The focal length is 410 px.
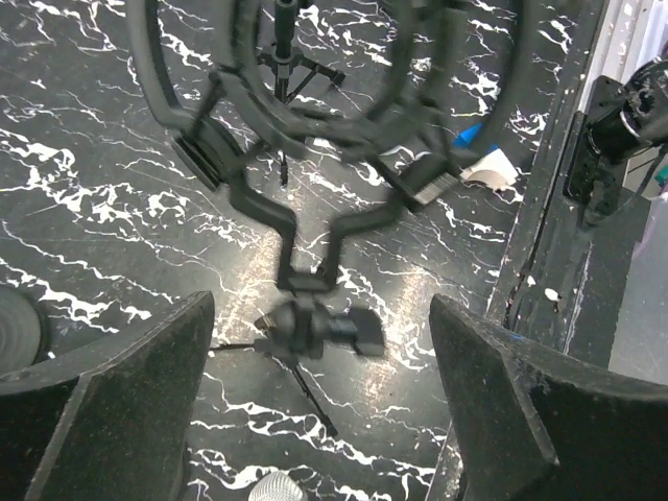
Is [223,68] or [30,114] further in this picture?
[30,114]

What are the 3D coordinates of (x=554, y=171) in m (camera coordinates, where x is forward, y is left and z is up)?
(0.523, -0.294, 0.106)

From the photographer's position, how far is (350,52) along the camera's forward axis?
523 mm

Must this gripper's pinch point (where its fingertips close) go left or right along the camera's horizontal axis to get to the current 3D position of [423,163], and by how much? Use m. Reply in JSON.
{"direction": "right", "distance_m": 0.028}

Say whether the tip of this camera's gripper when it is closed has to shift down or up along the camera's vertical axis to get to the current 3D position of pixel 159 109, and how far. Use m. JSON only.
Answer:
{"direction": "up", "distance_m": 0.053}

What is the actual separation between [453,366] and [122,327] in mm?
376

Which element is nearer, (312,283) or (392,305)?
(312,283)

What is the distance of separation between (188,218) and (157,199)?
0.040m

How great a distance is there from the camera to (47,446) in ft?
0.203

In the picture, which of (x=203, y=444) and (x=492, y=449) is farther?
(x=203, y=444)

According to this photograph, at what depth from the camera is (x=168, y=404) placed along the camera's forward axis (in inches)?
4.31

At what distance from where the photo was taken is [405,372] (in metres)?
0.435

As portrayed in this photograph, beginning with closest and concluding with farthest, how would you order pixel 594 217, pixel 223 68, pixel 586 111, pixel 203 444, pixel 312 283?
pixel 223 68, pixel 312 283, pixel 203 444, pixel 594 217, pixel 586 111

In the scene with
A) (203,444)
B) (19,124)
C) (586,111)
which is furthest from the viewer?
(586,111)

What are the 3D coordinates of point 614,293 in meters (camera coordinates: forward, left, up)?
(0.490, -0.349, -0.048)

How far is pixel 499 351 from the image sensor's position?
0.307 ft

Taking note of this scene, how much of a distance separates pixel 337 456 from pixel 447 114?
0.422m

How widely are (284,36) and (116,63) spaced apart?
0.240 m

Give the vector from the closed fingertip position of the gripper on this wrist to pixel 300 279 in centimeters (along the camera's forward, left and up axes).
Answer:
(-2.7, 0.6, 1.1)

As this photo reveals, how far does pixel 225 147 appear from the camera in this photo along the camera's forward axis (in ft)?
0.329

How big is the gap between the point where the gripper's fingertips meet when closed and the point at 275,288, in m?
0.294

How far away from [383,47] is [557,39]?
26.2cm

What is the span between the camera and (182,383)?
0.119 meters

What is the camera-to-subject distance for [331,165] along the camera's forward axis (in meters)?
0.482

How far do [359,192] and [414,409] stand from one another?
246mm

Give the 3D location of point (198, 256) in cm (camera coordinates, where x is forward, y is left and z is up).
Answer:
(43.6, 13.6, -0.3)

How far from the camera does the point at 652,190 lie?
53.2 centimetres
